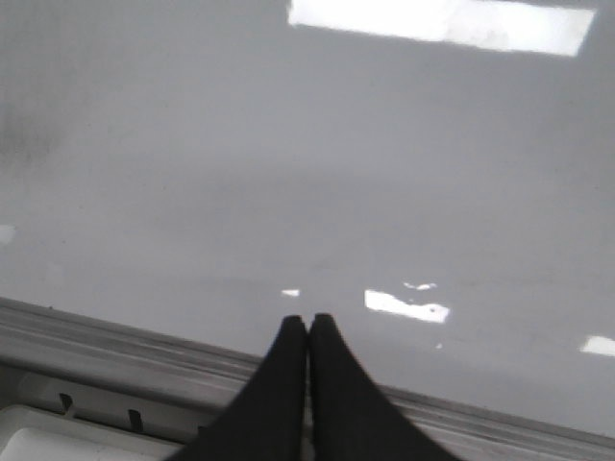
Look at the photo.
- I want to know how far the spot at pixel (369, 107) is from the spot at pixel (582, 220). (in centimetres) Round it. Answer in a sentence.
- The distance separating the spot at pixel (369, 107) and the spot at pixel (582, 220) is roughly 10 centimetres.
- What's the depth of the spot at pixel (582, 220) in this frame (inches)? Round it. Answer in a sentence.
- The camera sees the spot at pixel (582, 220) at a depth of 7 inches.
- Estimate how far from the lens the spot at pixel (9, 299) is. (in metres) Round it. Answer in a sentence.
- The estimated depth of the spot at pixel (9, 299) from the camera is 0.22 metres.
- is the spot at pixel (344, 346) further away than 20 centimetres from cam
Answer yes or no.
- No
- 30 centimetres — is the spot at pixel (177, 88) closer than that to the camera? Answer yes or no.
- Yes
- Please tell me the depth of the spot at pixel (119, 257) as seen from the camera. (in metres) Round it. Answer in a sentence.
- The spot at pixel (119, 257) sits 0.21 metres from the camera.
